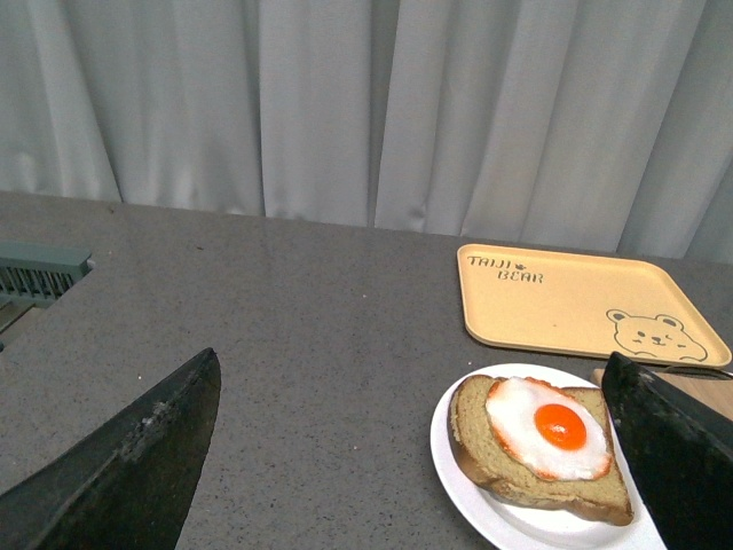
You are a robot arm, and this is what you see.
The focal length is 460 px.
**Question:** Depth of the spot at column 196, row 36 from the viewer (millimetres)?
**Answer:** Its depth is about 617 millimetres.

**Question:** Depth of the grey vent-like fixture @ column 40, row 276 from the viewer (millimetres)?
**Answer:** Its depth is about 639 millimetres.

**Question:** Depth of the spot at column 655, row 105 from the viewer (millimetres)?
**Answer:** Its depth is about 610 millimetres.

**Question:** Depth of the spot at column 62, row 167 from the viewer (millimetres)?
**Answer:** Its depth is about 760 millimetres.

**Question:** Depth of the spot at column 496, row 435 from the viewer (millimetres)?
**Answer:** Its depth is about 355 millimetres.

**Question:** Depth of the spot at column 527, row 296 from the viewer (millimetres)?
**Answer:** Its depth is about 619 millimetres.

